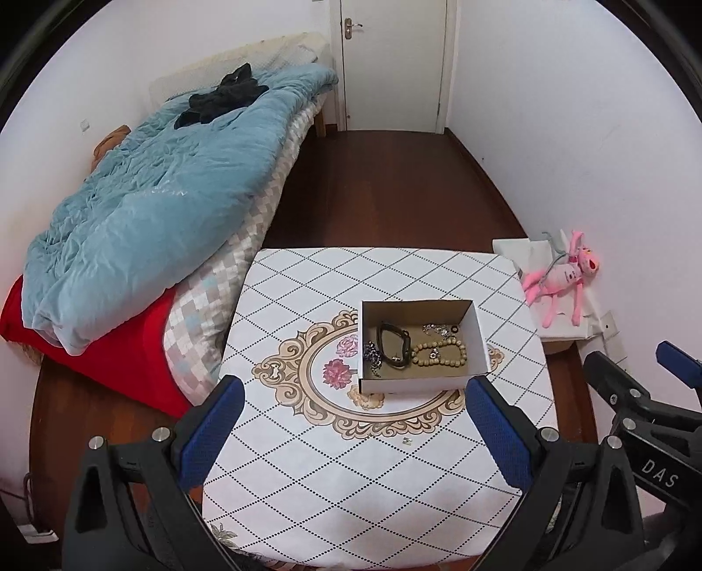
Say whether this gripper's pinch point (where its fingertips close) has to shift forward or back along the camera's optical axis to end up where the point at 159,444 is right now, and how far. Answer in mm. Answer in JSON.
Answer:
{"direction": "back", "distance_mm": 73}

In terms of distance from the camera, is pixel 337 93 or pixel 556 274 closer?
pixel 556 274

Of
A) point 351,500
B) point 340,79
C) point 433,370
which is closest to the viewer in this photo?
point 351,500

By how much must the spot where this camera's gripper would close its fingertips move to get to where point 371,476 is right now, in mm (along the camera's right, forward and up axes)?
(25, 176, -205)

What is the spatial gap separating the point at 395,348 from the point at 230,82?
5.689ft

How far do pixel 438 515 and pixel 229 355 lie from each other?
1.339 ft

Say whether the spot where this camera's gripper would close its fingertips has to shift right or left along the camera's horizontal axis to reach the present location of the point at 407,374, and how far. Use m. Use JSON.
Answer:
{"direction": "right", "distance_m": 0.082}

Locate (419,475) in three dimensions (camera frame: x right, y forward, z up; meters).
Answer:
(0.091, 0.303, -0.243)

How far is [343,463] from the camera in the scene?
319mm

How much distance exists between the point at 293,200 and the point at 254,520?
1422 mm

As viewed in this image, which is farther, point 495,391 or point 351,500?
point 351,500

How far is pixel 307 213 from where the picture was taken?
1.313m

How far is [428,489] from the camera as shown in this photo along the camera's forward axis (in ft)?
0.953

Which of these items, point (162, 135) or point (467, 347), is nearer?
point (467, 347)

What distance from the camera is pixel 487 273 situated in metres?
0.498

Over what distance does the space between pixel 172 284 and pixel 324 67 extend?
1631 millimetres

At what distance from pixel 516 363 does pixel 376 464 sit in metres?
0.281

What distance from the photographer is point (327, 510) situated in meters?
0.278

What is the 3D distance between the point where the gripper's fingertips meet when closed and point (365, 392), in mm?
260

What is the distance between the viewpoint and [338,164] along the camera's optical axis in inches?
63.65

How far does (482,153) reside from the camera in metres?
1.416

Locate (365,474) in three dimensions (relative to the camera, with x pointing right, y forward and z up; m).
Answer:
(0.016, 0.309, -0.237)

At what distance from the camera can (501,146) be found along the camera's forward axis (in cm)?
116.2

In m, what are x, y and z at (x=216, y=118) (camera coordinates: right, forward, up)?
(-0.685, 0.994, 0.898)

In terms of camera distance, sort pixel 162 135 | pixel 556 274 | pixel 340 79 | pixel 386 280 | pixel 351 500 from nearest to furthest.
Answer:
pixel 351 500 < pixel 386 280 < pixel 556 274 < pixel 162 135 < pixel 340 79

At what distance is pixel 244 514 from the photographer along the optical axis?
0.267m

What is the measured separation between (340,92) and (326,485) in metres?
2.315
